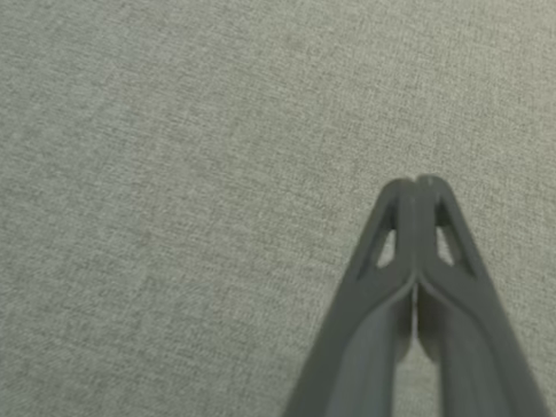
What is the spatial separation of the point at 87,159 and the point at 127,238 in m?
0.031

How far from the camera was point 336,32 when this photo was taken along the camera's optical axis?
0.750 ft

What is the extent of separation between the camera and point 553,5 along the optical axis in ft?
0.867

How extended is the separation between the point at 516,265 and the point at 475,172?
0.038 metres

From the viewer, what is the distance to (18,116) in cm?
19.3

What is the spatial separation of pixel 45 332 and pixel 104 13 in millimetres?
122

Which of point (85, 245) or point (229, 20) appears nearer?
point (85, 245)

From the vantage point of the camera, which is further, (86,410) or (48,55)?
(48,55)

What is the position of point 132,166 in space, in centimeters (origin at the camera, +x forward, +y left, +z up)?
(18.7, 4.4, 1.4)

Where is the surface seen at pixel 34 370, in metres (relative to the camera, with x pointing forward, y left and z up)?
(0.161, 0.061, -0.041)

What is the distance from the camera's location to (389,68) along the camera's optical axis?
0.220 m

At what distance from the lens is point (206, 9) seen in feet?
0.752

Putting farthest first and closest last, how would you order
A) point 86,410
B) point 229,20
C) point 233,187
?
1. point 229,20
2. point 233,187
3. point 86,410

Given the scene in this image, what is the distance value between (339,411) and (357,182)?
133 millimetres

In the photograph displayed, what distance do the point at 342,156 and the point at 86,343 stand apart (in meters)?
0.095

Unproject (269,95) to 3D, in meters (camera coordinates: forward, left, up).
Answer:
(0.207, 0.003, 0.041)

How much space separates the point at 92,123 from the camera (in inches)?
7.64

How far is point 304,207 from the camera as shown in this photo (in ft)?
0.603

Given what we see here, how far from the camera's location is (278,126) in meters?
0.199

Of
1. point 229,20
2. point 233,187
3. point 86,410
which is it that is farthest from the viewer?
point 229,20

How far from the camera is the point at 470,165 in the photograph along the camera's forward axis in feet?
0.648

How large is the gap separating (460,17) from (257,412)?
19.0cm

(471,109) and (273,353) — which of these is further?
(471,109)
